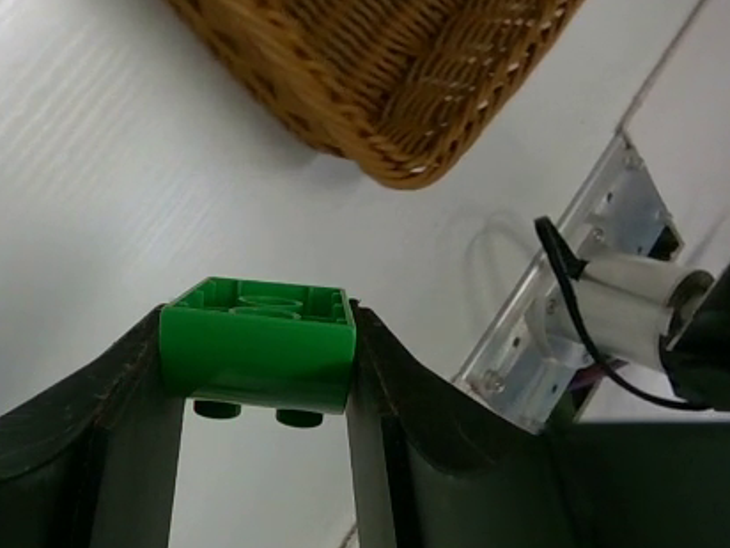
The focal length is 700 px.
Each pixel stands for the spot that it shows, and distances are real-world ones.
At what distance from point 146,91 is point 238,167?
55 mm

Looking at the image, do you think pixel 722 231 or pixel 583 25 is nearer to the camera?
pixel 583 25

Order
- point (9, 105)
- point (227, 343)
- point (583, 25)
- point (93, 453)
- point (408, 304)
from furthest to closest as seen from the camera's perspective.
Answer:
point (583, 25), point (408, 304), point (9, 105), point (227, 343), point (93, 453)

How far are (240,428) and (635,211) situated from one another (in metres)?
0.324

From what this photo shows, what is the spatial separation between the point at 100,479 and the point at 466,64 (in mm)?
299

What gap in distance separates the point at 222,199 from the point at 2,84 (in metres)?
0.105

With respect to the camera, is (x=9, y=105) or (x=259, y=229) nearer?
(x=9, y=105)

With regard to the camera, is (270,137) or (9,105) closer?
(9,105)

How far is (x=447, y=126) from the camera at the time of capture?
0.313m

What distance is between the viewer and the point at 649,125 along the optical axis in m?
0.502

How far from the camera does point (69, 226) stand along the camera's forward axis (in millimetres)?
272

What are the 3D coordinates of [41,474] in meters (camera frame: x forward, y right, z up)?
(0.062, -0.030, -0.018)

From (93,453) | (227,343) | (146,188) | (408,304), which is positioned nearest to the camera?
(93,453)

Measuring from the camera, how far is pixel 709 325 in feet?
1.222

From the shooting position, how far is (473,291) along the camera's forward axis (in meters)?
0.432

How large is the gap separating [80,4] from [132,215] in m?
0.087

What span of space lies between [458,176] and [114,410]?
0.334m

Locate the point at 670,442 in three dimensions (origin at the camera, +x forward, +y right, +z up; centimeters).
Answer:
(3.6, 1.5, -0.8)

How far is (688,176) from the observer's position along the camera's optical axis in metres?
0.545

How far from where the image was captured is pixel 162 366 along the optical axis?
0.118 metres

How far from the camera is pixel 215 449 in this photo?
13.45 inches

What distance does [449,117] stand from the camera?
0.318 m

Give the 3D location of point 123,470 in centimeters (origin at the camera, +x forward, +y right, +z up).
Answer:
(9.1, -3.2, -2.6)
